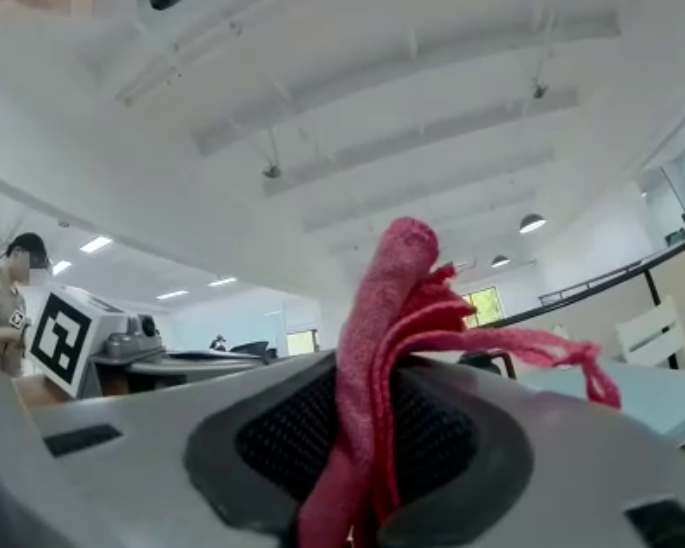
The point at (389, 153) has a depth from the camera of 3.56 m.
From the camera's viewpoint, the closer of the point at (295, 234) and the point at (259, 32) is the point at (259, 32).
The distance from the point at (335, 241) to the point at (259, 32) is 4.83 m.
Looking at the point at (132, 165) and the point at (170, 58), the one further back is the point at (132, 165).
